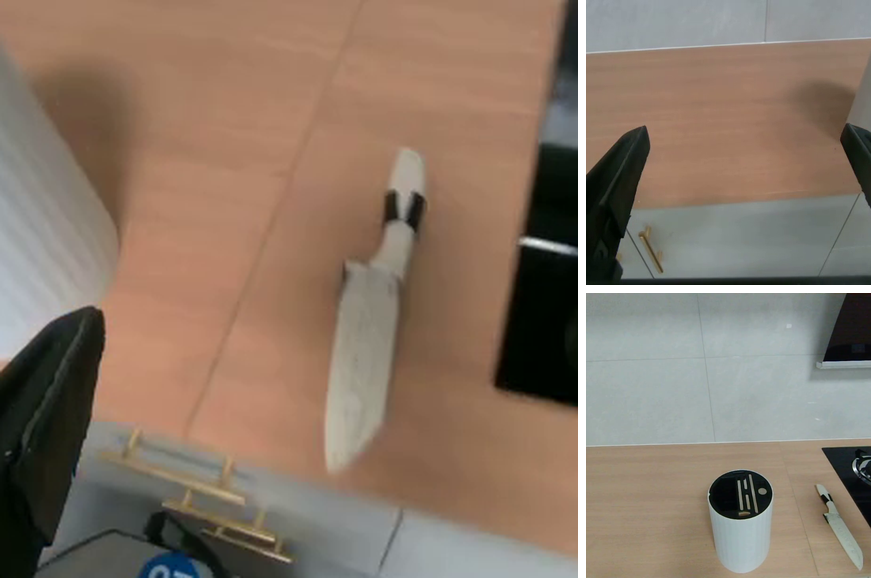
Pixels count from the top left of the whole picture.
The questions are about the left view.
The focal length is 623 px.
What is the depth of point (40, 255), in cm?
39.7
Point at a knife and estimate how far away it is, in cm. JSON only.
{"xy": [368, 349], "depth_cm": 44.4}
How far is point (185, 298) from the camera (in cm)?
48.1
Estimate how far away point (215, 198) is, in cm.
52.2
